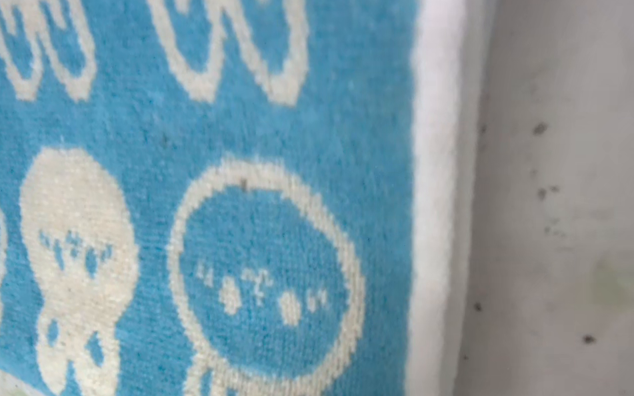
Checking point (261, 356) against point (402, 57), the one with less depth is point (402, 57).
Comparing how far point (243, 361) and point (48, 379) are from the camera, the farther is point (48, 379).
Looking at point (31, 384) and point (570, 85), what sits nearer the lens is point (570, 85).
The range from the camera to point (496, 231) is 8.1 centimeters.
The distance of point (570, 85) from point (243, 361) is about 8.4 centimeters.
